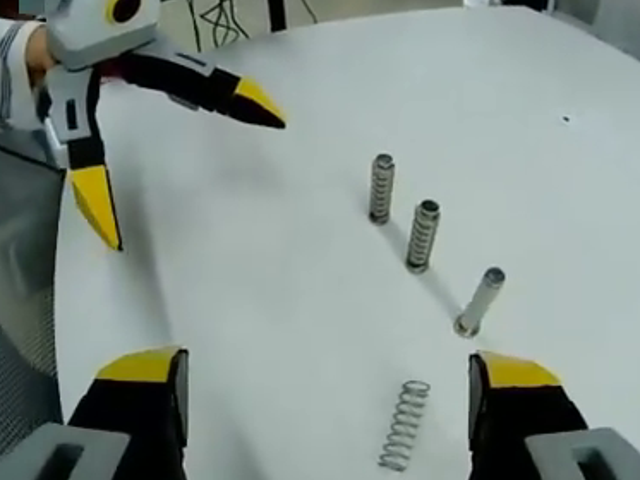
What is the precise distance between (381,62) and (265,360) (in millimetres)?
449

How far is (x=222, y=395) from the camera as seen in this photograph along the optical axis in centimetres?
19.6

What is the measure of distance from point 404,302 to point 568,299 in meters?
0.13

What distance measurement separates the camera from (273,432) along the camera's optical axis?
181mm

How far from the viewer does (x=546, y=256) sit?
9.65 inches

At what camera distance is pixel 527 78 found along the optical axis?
0.45 m

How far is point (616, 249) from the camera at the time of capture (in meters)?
0.24

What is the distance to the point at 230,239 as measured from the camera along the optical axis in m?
0.28

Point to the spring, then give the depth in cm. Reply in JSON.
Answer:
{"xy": [405, 424], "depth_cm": 18.0}

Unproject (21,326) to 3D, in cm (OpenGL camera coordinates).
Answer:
(-25.0, -8.2, -22.4)

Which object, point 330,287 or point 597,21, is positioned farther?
point 597,21

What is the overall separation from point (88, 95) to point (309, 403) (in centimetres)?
23.0

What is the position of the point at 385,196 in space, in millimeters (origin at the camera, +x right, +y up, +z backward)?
(47, 31, -256)

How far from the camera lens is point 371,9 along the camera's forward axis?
3.08m

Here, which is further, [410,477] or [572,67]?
[572,67]

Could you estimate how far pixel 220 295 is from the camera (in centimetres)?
24.3

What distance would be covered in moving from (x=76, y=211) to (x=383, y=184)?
296mm

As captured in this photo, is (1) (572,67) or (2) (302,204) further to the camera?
(1) (572,67)
